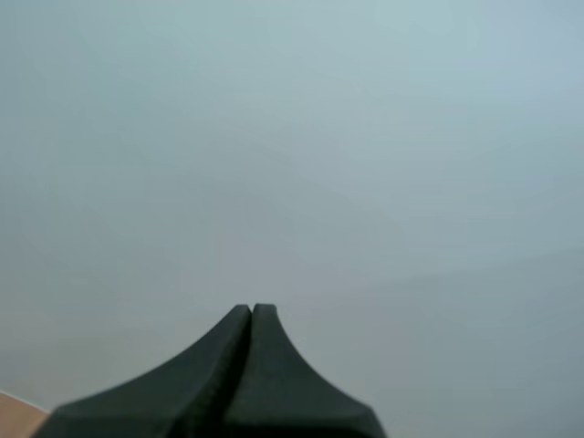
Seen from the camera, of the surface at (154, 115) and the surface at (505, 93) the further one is the surface at (154, 115).
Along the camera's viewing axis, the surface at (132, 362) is 16.5 in out.
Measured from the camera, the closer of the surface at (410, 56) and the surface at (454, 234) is the surface at (410, 56).
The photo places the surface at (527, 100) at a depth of 10.0 in.
